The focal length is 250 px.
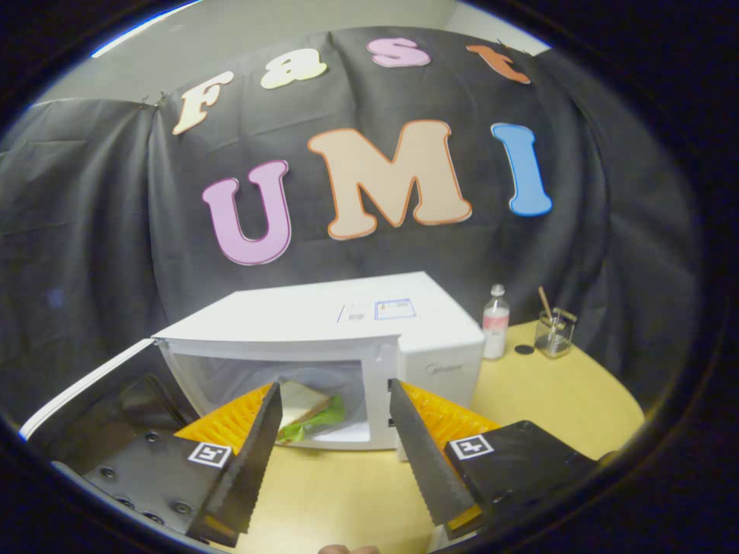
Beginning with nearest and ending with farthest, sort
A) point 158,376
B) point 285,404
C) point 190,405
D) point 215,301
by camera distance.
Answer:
point 158,376
point 190,405
point 285,404
point 215,301

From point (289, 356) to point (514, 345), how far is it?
0.565 meters

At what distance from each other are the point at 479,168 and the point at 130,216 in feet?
3.539

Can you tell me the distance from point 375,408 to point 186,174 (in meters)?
0.837

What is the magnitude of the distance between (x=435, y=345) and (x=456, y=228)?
0.436 metres

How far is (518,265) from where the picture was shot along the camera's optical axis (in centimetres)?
56.9

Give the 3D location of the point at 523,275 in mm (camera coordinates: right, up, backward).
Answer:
(422, 6, -575)

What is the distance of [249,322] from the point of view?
0.289m

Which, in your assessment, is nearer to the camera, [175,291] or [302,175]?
[302,175]

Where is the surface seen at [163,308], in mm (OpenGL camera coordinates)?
(-724, -128, -643)

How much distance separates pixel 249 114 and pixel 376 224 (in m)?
0.538

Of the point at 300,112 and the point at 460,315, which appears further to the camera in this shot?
the point at 300,112

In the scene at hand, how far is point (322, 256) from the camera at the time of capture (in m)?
0.586

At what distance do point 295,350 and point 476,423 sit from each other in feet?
0.633

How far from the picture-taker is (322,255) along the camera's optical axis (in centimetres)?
58.6

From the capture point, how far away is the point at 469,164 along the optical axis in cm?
51.6

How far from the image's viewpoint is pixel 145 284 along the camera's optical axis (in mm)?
577

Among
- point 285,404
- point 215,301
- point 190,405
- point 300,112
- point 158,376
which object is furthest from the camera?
point 215,301

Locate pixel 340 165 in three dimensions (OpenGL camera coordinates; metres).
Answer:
(-0.060, 0.305, -0.532)

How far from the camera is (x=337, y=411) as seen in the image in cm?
34.2

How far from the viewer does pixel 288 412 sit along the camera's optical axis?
32.5 cm

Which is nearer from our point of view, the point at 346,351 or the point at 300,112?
the point at 346,351

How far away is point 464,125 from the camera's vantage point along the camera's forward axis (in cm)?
49.0
